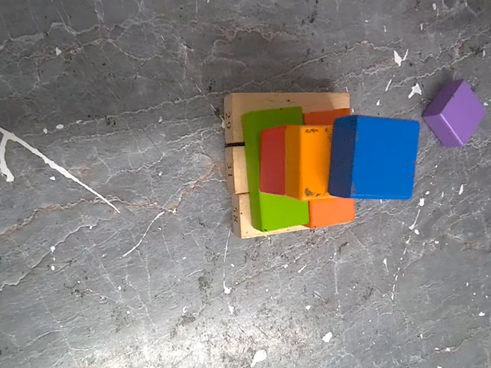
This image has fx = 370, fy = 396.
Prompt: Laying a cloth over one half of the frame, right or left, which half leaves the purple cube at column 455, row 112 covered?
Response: Right

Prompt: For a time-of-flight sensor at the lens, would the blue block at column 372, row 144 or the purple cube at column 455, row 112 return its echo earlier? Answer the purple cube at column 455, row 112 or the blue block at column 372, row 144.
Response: The blue block

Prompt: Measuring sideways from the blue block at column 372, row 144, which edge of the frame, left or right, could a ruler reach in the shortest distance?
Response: Right

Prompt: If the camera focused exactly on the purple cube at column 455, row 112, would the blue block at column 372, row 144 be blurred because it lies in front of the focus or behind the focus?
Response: In front of the focus

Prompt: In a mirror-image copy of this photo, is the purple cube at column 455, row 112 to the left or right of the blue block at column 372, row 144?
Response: Left

